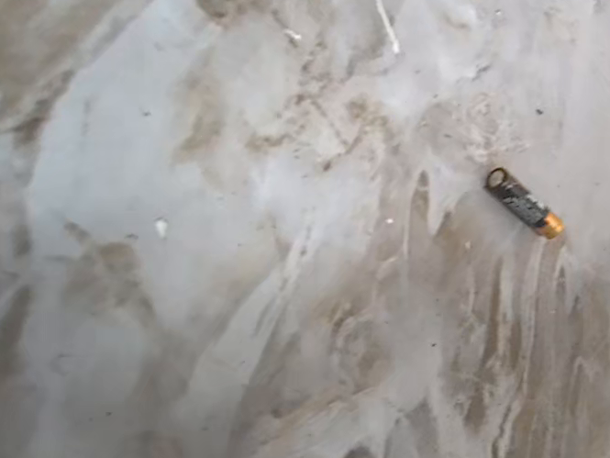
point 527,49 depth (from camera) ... 0.281 m
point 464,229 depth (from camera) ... 0.230 m
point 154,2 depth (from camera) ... 0.175 m
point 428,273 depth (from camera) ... 0.214 m
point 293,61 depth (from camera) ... 0.197 m
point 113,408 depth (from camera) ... 0.147 m
